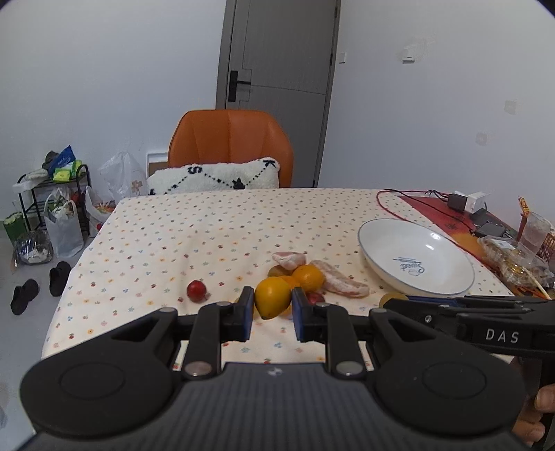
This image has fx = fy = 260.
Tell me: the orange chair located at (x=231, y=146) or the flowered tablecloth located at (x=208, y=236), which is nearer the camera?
The flowered tablecloth
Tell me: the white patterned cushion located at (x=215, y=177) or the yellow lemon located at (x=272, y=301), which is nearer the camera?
The yellow lemon
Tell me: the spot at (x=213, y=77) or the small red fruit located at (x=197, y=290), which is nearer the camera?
The small red fruit located at (x=197, y=290)
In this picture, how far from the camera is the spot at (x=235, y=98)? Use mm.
1657 mm
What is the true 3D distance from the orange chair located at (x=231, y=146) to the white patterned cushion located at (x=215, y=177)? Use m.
0.20 m
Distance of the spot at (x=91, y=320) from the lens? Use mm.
224 mm
